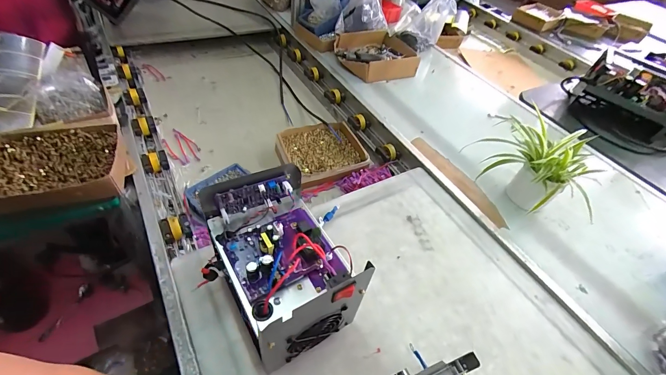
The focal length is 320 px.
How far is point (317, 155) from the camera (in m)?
0.884
